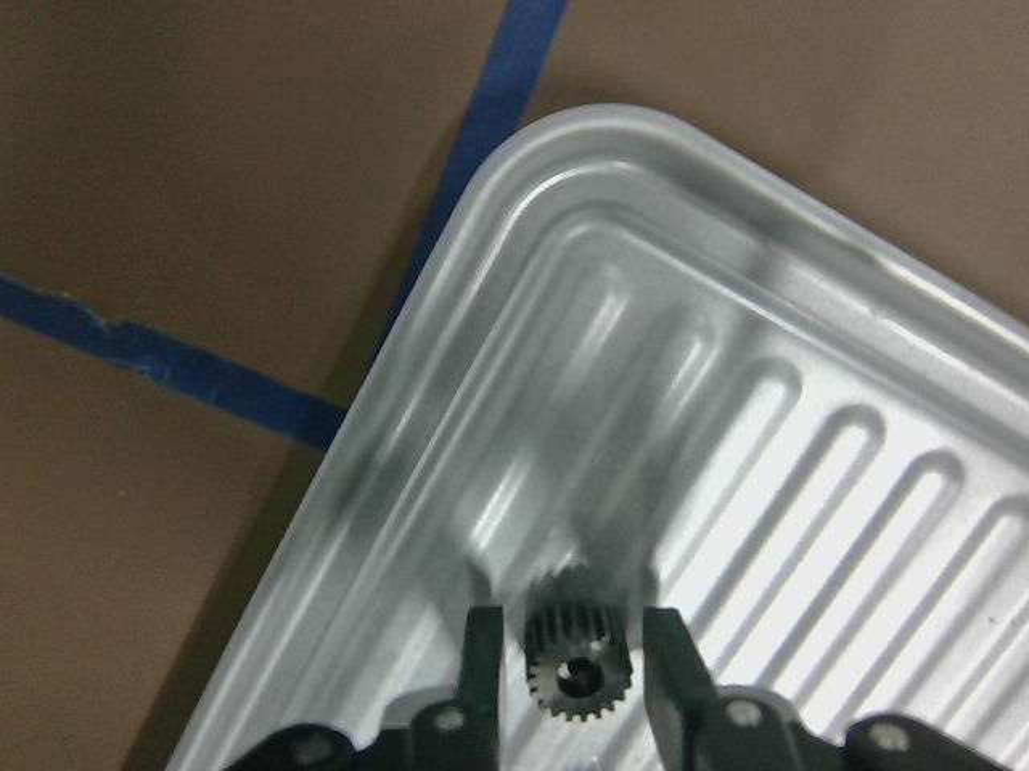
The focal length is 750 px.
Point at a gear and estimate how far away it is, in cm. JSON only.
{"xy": [576, 654], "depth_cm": 14.7}
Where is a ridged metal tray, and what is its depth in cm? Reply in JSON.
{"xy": [660, 373], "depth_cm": 14.6}
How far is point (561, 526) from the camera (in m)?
0.153
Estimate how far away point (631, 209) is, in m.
0.138
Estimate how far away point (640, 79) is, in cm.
13.6
